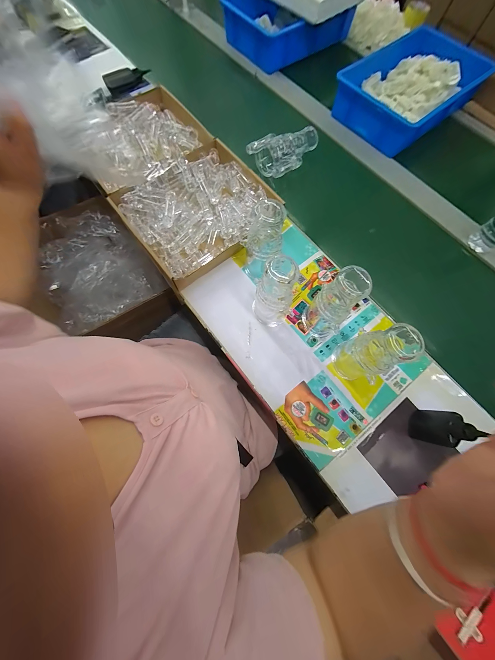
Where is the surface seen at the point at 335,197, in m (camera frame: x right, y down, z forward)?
(0.311, -0.468, 0.787)

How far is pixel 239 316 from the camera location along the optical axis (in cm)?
51.1

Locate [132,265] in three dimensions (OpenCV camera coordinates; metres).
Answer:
(-0.378, -0.210, 0.730)

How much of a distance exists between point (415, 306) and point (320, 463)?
0.703 m

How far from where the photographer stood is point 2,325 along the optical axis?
25.7 cm

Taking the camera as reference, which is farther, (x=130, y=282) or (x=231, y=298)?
(x=130, y=282)

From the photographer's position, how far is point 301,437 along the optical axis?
1.398 feet

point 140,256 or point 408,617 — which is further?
point 140,256

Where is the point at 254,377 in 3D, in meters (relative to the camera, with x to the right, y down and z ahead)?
(0.015, 0.098, 0.462)

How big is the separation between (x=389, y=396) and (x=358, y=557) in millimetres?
282

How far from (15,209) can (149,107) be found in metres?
0.502

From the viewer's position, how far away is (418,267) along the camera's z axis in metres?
0.781

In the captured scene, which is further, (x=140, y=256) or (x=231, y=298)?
(x=140, y=256)

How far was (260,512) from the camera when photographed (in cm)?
51.2

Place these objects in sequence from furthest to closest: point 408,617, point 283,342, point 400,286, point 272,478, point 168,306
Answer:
point 400,286 > point 168,306 > point 272,478 > point 283,342 > point 408,617

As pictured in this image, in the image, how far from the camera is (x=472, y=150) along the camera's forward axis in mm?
737

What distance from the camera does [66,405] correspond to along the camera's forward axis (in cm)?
20.8

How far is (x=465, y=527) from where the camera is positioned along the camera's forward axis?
13.6cm

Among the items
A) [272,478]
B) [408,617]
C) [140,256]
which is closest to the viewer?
[408,617]

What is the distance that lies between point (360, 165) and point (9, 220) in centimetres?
87.2

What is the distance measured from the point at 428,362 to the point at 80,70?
1.349 meters

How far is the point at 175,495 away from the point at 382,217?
0.954 meters

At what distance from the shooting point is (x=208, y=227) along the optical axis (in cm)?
50.9
